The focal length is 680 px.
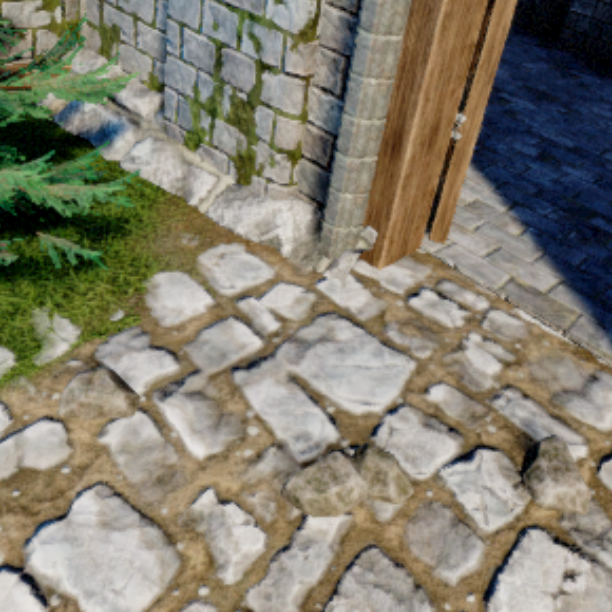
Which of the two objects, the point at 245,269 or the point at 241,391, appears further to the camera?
the point at 245,269

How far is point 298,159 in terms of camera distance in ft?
10.7

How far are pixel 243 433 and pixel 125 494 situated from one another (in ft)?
1.40

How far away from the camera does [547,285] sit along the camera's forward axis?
11.0ft

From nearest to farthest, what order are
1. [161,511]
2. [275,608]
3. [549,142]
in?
[275,608] → [161,511] → [549,142]

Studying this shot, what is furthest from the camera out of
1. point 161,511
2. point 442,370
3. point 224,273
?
point 224,273

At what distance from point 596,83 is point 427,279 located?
4.36 metres

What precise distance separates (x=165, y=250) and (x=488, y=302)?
1549mm

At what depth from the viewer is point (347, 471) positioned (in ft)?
7.61

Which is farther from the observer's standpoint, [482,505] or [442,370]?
[442,370]

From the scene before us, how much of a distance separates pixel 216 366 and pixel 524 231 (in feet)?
6.62

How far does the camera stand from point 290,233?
330 cm

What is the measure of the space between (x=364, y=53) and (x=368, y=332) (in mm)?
1165

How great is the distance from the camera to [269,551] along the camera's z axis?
2.22 m

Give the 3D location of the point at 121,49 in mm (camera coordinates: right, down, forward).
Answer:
(-1153, -1628, 4136)

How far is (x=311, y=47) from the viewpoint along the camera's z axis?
2878 millimetres

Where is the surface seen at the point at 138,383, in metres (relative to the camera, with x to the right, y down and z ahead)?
(-0.62, 0.27, 2.64)

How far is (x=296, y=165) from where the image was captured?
327cm

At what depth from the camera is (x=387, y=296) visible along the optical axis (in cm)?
314

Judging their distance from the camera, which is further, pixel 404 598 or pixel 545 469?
pixel 545 469

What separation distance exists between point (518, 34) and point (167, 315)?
20.9ft

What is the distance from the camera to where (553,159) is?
4.65 metres

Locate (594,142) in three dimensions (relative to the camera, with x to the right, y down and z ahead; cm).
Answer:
(227, -130, 503)
